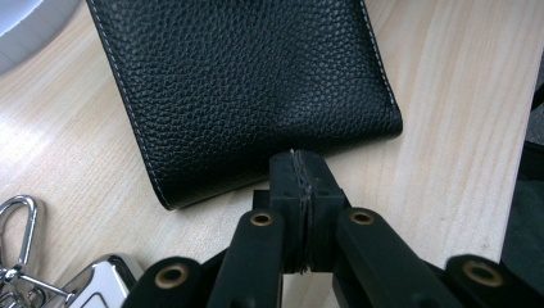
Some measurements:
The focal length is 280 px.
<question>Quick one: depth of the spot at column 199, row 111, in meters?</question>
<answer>0.091 m</answer>
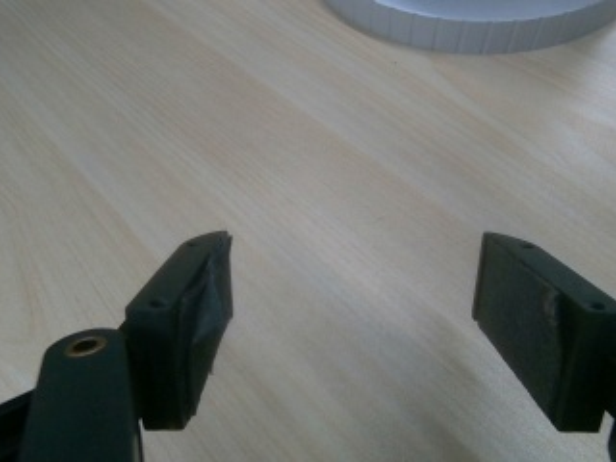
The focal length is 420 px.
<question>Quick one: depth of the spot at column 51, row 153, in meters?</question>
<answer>0.180 m</answer>
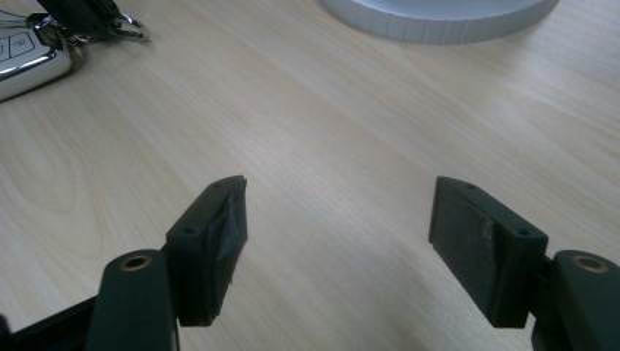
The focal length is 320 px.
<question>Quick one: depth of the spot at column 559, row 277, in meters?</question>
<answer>0.062 m</answer>
